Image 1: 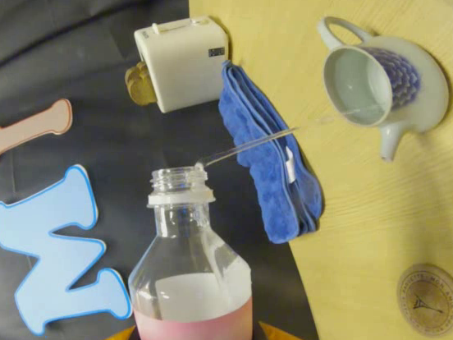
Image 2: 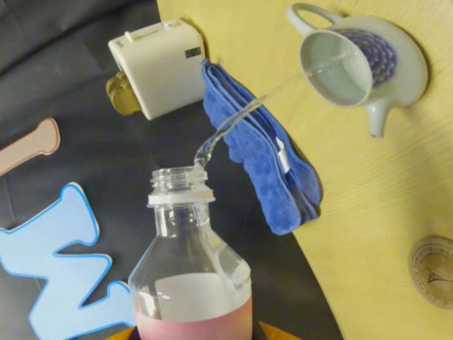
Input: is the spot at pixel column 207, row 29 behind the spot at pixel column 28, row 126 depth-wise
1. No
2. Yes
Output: 1
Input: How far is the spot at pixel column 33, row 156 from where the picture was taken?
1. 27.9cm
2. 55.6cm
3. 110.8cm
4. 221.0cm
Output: 2
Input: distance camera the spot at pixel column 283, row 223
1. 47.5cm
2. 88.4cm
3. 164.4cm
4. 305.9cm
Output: 1
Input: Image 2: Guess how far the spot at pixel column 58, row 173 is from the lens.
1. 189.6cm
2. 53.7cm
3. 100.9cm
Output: 2
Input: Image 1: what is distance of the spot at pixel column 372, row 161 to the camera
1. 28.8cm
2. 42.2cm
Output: 1
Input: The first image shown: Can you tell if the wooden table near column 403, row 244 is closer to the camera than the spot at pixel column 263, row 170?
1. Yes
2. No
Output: 1
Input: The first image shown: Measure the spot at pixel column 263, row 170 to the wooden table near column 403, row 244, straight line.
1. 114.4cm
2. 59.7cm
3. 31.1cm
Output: 3
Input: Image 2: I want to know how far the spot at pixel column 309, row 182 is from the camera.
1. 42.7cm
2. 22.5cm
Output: 1
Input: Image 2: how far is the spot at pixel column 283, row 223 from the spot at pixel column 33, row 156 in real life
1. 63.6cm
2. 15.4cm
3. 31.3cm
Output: 1
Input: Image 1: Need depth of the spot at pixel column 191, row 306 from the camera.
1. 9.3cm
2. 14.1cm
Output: 1
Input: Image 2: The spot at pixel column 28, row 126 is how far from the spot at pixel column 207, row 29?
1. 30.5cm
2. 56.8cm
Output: 2
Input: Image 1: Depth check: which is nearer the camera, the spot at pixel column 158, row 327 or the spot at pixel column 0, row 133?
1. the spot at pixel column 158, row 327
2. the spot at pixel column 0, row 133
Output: 1
